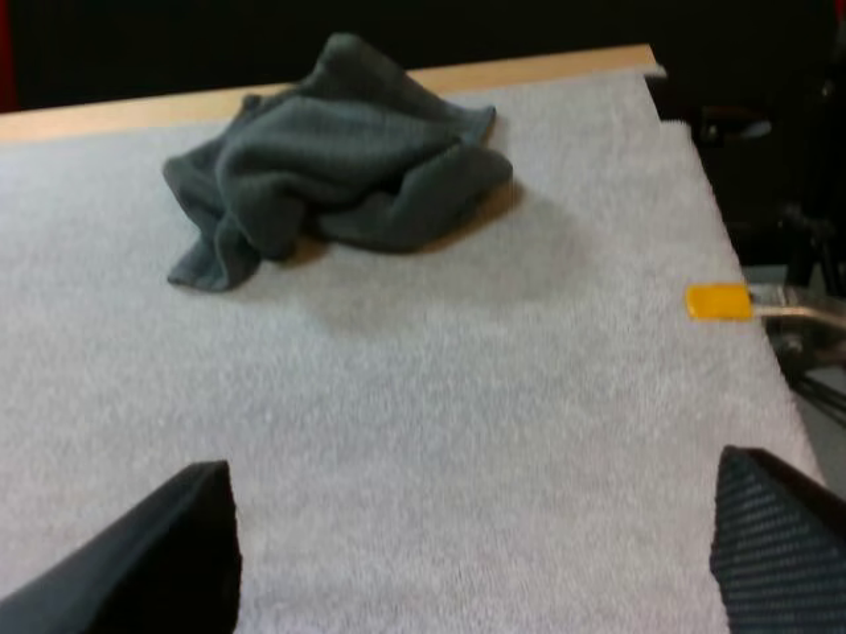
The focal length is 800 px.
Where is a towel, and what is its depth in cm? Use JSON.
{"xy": [353, 157], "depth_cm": 52.1}
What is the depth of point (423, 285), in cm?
52.1
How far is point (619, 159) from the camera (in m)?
0.594
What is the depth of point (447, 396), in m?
0.452
